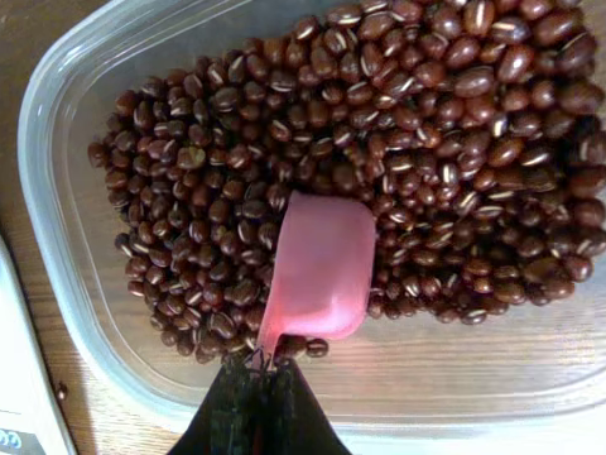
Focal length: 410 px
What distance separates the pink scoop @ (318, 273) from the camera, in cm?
The estimated depth of the pink scoop @ (318, 273) from the camera is 10.9 cm.
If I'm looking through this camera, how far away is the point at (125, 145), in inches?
The point at (125, 145) has a depth from the camera of 4.9 in.
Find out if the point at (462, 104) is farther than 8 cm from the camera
Yes.
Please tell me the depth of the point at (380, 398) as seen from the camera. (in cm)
The z-distance from the camera to the point at (380, 398) is 17.6 cm.
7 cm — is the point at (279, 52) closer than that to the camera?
No.
